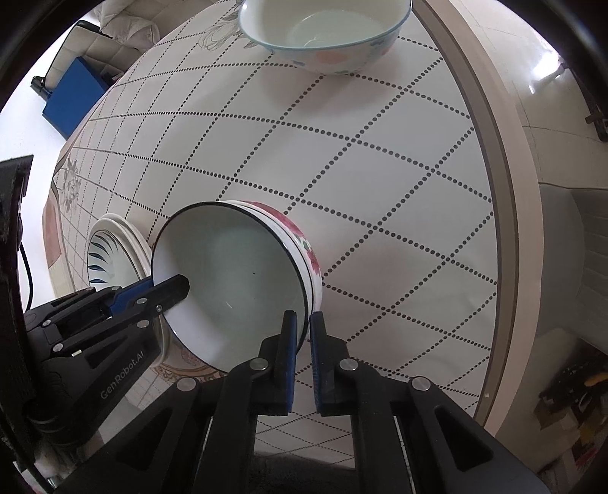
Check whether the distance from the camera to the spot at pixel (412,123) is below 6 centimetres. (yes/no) no
